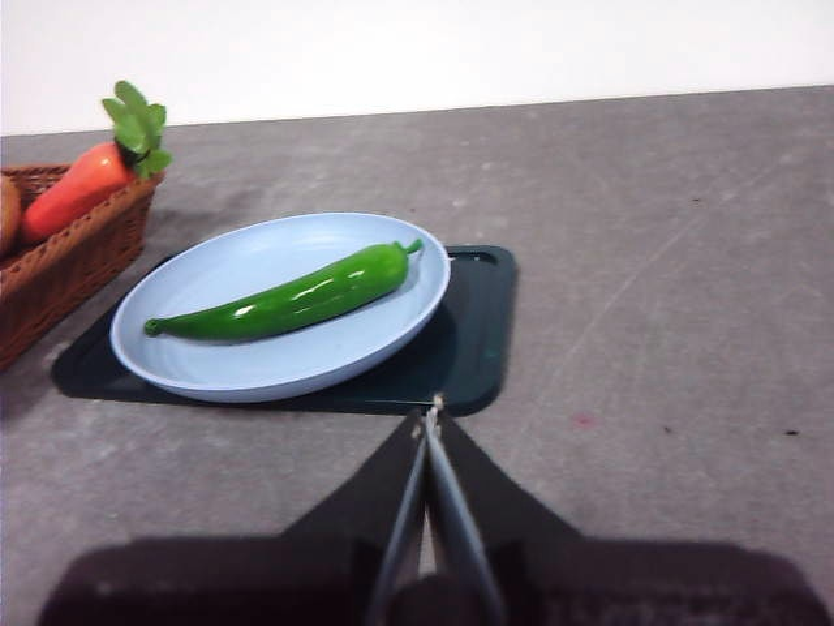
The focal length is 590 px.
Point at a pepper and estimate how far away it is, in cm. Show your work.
Position in the image: (292, 295)
Edges: (186, 337), (409, 263)
Size in the image = sqrt((409 - 186)^2 + (337 - 263)^2) = 235 px
Actual size: about 13.9 cm
Distance = focal length * actual size / size in the image = 590 * 13.9 / 235 = 34.9 cm
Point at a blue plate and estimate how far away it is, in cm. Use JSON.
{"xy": [222, 371], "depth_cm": 33.3}
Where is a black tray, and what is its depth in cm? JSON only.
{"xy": [476, 338], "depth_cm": 33.9}
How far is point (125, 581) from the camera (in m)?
0.05
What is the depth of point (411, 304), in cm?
36.5
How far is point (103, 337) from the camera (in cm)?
37.7
